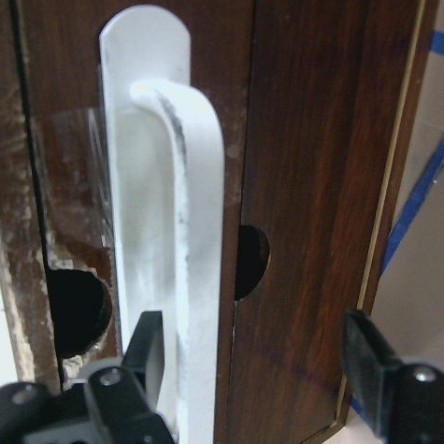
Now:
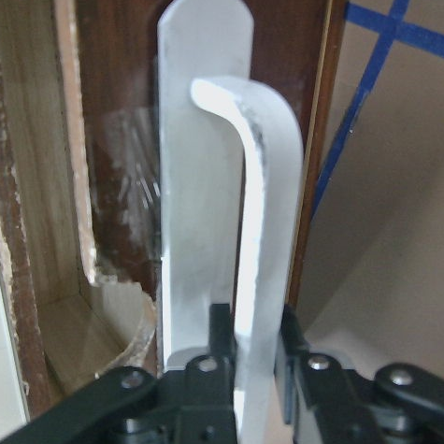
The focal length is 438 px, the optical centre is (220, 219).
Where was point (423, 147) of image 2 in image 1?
out of view
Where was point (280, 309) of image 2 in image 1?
moved
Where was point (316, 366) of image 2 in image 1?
on the gripper
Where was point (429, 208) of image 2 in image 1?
out of view
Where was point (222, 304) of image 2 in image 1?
moved
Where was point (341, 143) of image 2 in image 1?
[421, 194]
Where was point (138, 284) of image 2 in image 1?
moved
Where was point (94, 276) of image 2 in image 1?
moved
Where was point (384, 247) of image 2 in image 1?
out of view
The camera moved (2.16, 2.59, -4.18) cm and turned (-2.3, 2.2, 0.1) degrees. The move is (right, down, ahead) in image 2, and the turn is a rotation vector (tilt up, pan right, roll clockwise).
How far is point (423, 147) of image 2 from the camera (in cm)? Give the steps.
Match in image 1: out of view, so can't triangulate
Depth ~ 24.1 cm
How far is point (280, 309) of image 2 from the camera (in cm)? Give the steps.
Match in image 1: it moved, so can't triangulate
Depth ~ 12.9 cm
